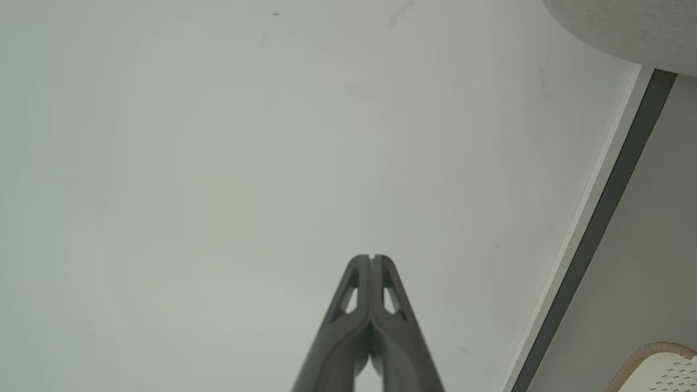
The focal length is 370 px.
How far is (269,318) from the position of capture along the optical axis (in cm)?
70.5

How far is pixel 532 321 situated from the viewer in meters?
0.718

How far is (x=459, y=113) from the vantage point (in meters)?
0.580

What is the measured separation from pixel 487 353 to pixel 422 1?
67.5 centimetres

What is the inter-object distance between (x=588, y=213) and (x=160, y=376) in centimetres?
90.9

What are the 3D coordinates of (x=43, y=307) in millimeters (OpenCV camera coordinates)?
(-565, 207, 681)

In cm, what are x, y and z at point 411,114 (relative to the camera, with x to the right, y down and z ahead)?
(9.7, -12.5, 58.1)

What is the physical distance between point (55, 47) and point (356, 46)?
0.411 metres

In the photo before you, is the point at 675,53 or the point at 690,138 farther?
the point at 690,138

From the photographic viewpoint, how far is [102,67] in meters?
0.552

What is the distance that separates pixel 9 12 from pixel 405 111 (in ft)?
1.798

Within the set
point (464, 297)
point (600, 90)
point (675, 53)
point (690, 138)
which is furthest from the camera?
point (464, 297)

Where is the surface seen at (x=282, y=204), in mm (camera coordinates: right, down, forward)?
(-112, 16, 628)

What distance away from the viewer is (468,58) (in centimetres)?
55.5

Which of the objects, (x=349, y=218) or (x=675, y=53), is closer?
(x=675, y=53)

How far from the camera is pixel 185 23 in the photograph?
53.9cm

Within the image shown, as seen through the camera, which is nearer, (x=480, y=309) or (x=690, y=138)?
(x=690, y=138)

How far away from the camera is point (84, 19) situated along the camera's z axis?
532 millimetres

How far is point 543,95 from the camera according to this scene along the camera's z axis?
571mm

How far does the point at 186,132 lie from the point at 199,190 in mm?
92

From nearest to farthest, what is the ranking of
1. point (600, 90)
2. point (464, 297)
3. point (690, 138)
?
point (690, 138) → point (600, 90) → point (464, 297)

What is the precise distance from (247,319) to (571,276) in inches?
24.86

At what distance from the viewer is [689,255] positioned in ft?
1.424
